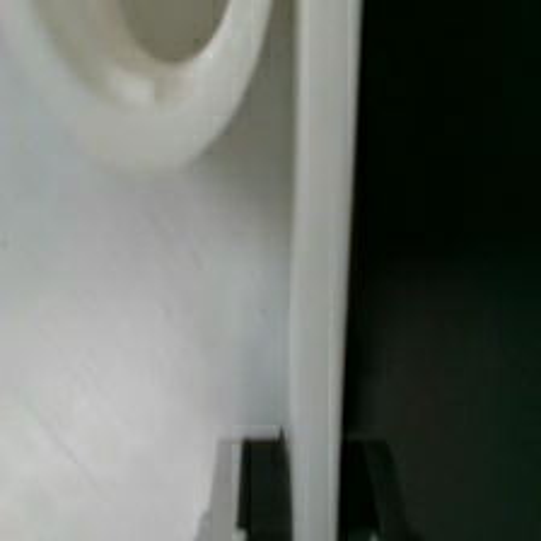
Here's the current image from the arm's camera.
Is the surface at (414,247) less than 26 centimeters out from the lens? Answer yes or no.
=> Yes.
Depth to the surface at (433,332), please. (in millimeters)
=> 121 millimeters.
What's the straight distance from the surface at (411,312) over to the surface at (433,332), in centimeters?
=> 0.8 centimeters.
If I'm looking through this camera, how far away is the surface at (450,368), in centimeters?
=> 12.3 centimeters.
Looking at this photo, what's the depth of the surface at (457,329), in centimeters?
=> 12.1 centimeters.
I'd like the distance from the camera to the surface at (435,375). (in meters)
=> 0.124 meters.
